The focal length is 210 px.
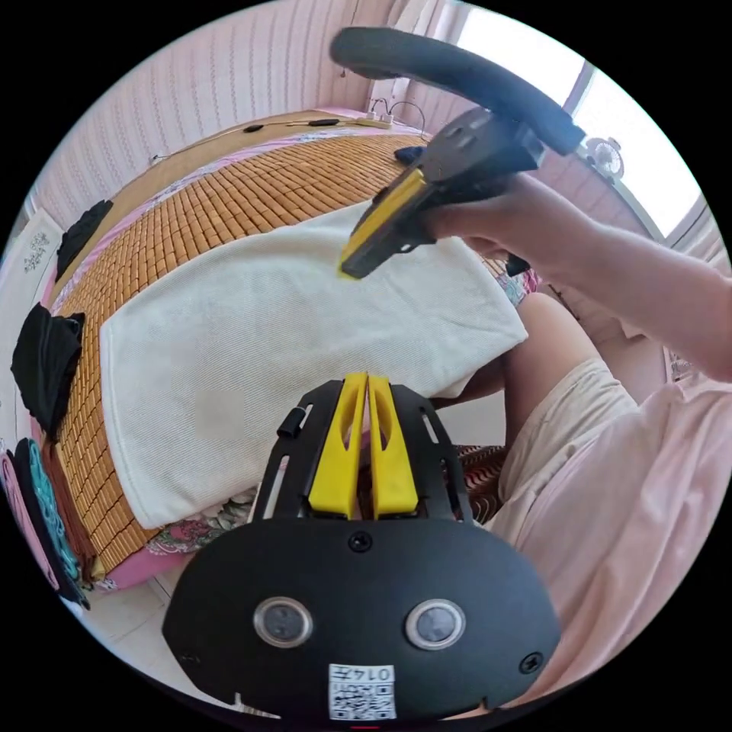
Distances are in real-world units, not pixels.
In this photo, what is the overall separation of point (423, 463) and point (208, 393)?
246 mm

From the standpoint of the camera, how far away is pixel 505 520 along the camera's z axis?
0.190 m

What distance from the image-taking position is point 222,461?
0.194 meters

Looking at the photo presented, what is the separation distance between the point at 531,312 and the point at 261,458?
0.559m

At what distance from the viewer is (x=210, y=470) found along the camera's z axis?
0.188 meters

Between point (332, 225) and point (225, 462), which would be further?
point (332, 225)

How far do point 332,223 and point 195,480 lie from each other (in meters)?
0.395

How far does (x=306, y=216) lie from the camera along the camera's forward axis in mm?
383

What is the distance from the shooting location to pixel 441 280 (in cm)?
28.6

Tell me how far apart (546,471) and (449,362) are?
0.187m

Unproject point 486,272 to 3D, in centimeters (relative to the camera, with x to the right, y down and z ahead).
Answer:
(19.1, -16.3, 29.6)

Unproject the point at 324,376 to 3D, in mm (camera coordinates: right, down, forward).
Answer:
(-50, 4, 236)

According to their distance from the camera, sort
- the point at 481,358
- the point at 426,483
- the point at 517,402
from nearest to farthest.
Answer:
the point at 426,483
the point at 481,358
the point at 517,402

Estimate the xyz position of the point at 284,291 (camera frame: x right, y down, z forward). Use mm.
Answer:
(-110, -104, 251)

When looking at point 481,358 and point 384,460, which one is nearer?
point 384,460

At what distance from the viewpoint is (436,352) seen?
0.255 m

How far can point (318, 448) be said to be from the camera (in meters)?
0.076

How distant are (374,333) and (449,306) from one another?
116mm

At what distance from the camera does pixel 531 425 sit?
272 mm

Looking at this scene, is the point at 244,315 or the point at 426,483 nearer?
the point at 426,483

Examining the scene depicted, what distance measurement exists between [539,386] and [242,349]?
0.450 m

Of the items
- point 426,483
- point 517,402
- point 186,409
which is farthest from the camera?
point 517,402

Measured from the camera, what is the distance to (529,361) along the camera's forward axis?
13.25 inches
